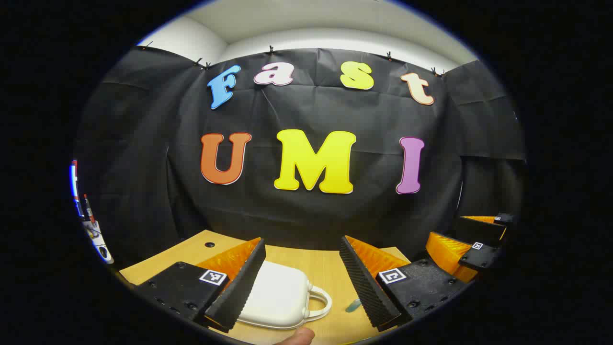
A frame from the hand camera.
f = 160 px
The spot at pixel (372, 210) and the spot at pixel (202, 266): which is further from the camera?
the spot at pixel (372, 210)
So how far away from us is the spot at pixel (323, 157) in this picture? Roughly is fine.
590 mm
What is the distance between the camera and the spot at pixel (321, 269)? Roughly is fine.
489 mm
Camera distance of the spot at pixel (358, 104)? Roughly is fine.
575 mm
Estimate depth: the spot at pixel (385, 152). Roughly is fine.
563 mm
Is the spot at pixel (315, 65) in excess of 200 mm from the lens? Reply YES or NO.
YES
